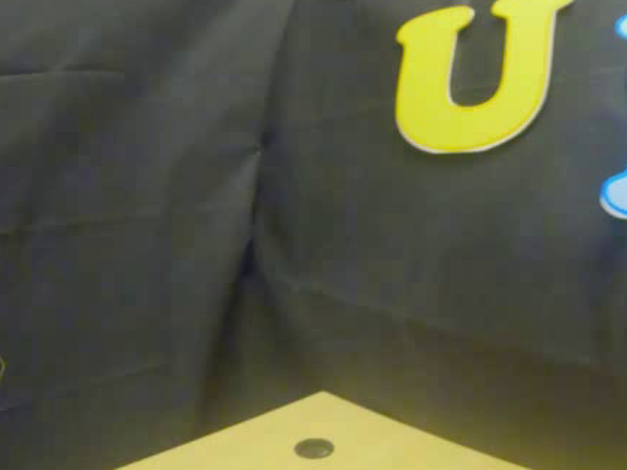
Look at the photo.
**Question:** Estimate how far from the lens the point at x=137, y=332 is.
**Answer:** Close to 92.2 centimetres.

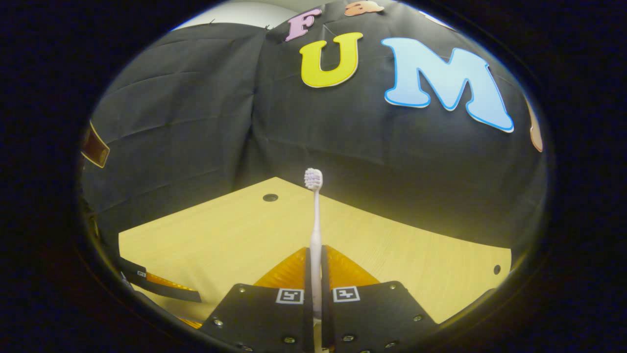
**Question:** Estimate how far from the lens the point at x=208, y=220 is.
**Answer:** Close to 37.3 centimetres.

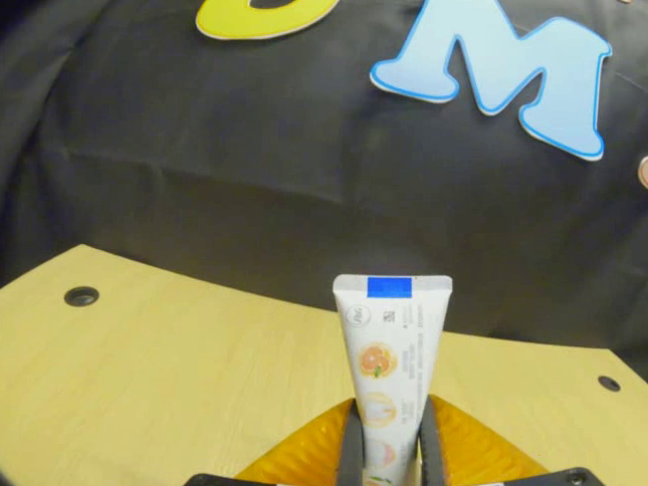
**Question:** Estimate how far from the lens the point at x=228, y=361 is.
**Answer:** Close to 33.0 centimetres.

